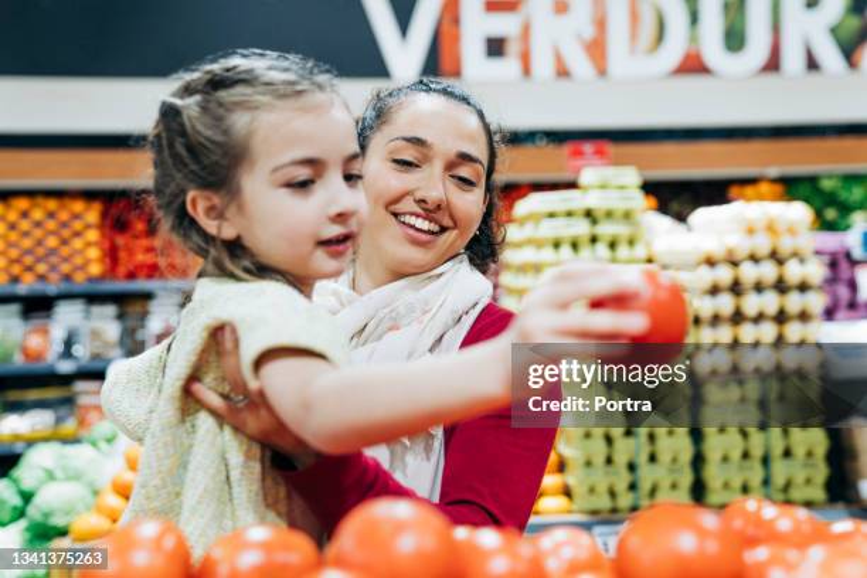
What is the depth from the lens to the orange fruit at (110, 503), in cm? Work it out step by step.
Edges: (97, 495), (123, 512)
Real size across the view ≈ 9.2 cm
Apparent size = √((123 − 97)² + (512 − 495)²) = 31 px
Focal length ≈ 890 px
Depth = focal length × real size / apparent size = 890 × 9.2 / 31 = 264.1 cm
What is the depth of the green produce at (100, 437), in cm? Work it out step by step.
Edges: (91, 445), (112, 424)
Real size across the view ≈ 12.5 cm
Apparent size = √((112 − 91)² + (445 − 424)²) = 30 px
Depth = focal length × real size / apparent size = 890 × 12.5 / 30 = 370.8 cm
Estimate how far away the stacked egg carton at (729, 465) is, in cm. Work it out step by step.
Edges: (726, 426), (726, 503)
Real size across the view ≈ 34.4 cm
Apparent size = 503 − 426 = 77 px
Depth = focal length × real size / apparent size = 890 × 34.4 / 77 = 397.6 cm
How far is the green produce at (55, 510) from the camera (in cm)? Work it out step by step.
Edges: (26, 507), (91, 507)
Real size across the view ≈ 22.0 cm
Apparent size = 91 − 26 = 65 px
Depth = focal length × real size / apparent size = 890 × 22.0 / 65 = 301.2 cm
